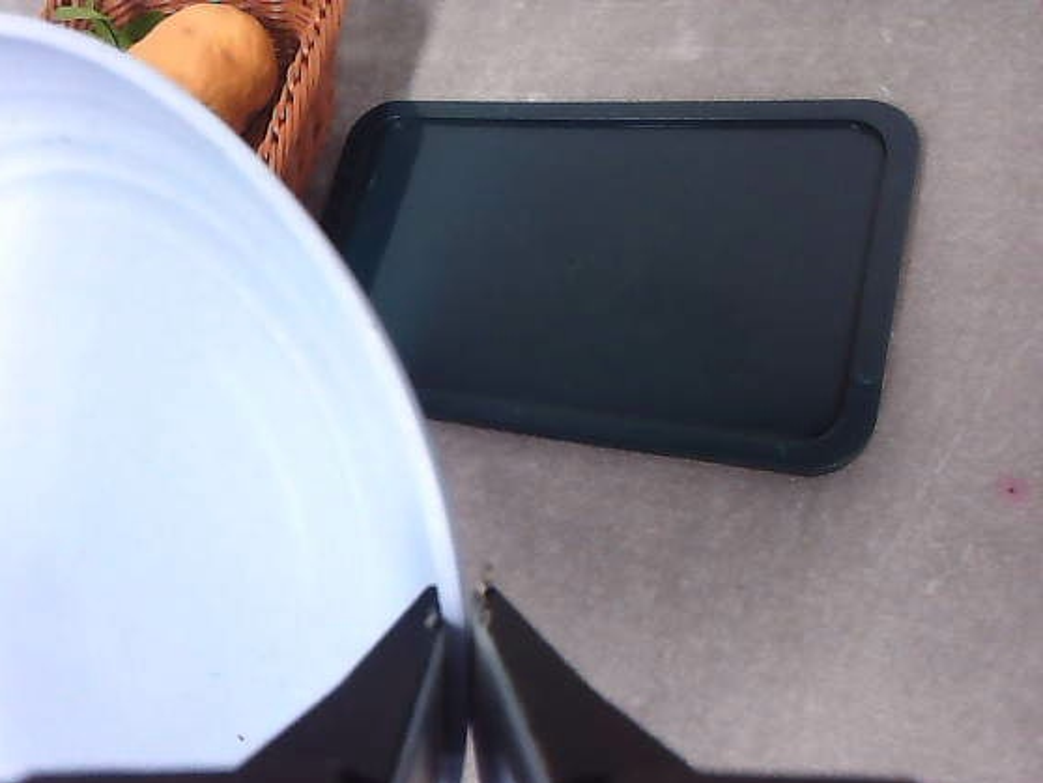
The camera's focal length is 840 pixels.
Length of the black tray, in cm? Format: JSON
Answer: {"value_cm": 26.5}
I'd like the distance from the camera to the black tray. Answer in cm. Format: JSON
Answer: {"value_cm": 36.9}
